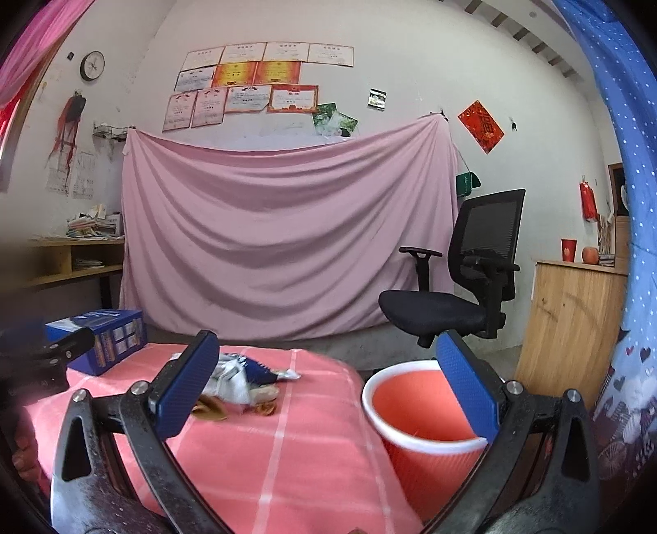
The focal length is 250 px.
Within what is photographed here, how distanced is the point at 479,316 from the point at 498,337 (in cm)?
106.6

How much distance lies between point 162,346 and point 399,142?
1.39 metres

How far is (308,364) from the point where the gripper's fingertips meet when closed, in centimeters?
37.3

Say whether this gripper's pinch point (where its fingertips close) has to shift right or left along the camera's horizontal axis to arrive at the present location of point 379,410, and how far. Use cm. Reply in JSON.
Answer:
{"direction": "right", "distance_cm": 10.4}

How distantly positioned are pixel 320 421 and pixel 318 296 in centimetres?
95.7

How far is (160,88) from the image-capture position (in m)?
1.11

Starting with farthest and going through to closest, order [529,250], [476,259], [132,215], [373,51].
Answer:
[529,250] → [373,51] → [132,215] → [476,259]

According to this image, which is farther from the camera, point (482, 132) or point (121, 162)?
point (482, 132)

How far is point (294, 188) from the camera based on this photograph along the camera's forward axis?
1.19 m

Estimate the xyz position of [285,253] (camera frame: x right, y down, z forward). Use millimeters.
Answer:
(-183, -42, 1203)

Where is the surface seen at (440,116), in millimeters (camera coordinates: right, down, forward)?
(725, -908, 1257)

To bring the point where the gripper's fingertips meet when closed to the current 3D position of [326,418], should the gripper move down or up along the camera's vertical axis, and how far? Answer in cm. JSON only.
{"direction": "down", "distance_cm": 16.2}

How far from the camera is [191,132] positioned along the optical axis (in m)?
1.17

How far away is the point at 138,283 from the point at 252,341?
0.69 meters

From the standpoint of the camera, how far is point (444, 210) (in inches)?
49.08

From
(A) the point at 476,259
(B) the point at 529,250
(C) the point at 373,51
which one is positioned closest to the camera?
(A) the point at 476,259

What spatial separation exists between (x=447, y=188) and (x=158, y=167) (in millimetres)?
1596

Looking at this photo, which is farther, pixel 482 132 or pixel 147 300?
pixel 482 132

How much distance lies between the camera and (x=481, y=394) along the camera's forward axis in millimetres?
64

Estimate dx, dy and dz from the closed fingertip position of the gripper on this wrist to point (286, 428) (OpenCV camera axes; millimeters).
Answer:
(-45, 159, 118)

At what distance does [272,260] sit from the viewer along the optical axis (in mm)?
1201

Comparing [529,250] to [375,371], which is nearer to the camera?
[375,371]

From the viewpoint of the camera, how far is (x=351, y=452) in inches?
8.46

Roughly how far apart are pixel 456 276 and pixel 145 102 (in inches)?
85.31

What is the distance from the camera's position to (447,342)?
9.9 cm

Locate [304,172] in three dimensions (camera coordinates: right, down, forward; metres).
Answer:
(-0.094, -0.441, 1.191)

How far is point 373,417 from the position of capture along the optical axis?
1.015 feet
